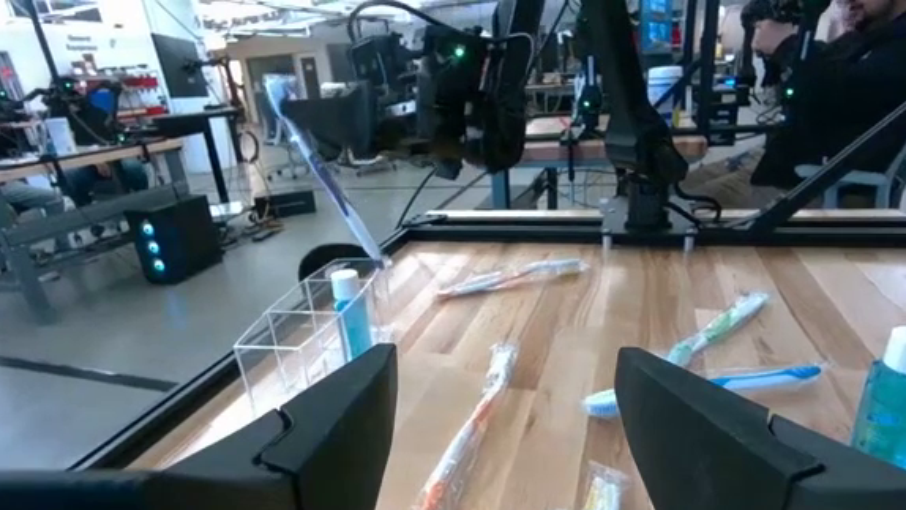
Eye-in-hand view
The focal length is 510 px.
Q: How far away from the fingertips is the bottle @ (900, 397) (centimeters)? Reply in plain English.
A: The bottle @ (900, 397) sits 27.4cm from the gripper's fingertips.
